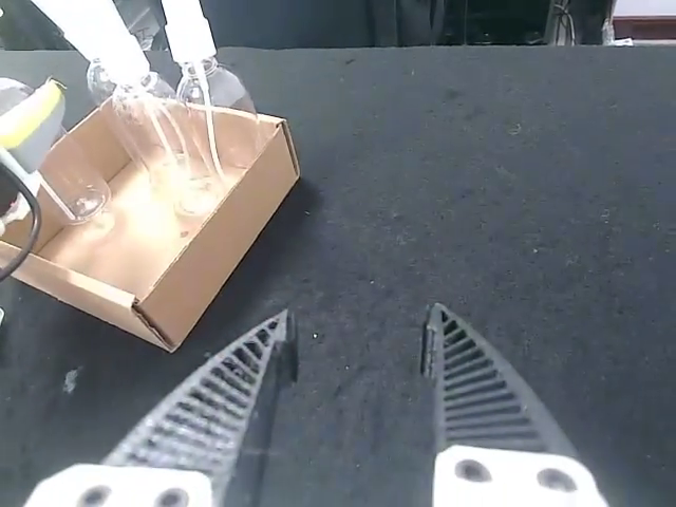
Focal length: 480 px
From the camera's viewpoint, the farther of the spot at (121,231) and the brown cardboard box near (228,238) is the spot at (121,231).
